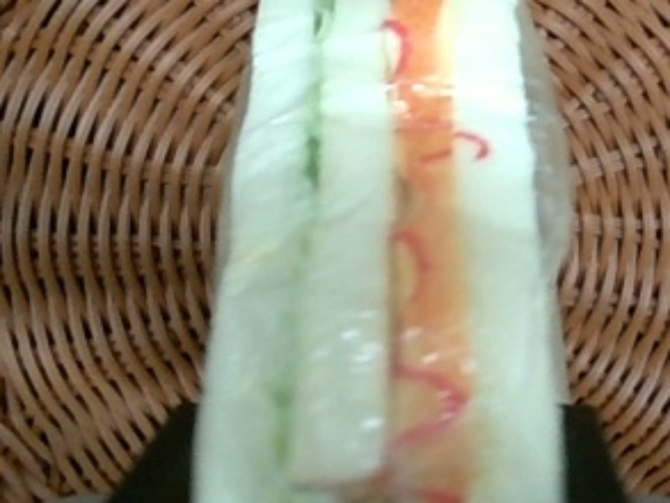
Operator: Is the spot at (339, 83) more distant from the camera than 86 millimetres?
Robot: Yes.
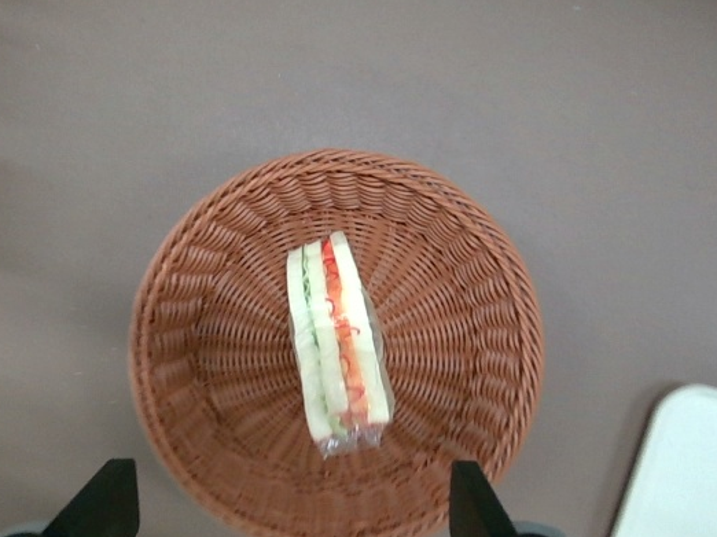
Operator: Is the spot at (550, 209) more distant from the camera than 800 millimetres?
Robot: No.
